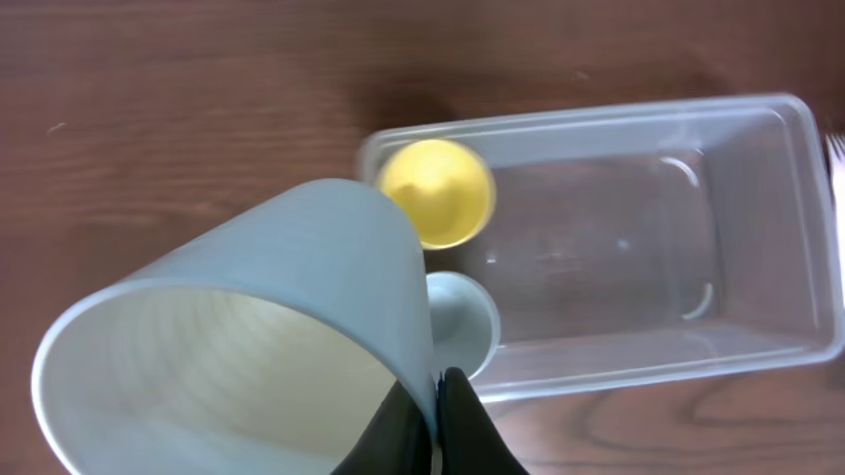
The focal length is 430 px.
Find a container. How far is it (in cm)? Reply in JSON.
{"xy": [652, 257], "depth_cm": 38.3}
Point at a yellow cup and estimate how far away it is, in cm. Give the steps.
Pixel: (436, 177)
Opposite edges: (409, 146), (475, 233)
Apparent size = √((475 - 409)² + (233 - 146)²) = 109 px
Physical size ≈ 7.5 cm
Depth = focal length × physical size / apparent size = 430 × 7.5 / 109 = 29.6 cm
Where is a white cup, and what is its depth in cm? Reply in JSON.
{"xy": [218, 368], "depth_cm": 12.4}
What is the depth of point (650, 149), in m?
0.384
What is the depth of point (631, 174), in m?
0.386
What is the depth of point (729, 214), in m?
0.367
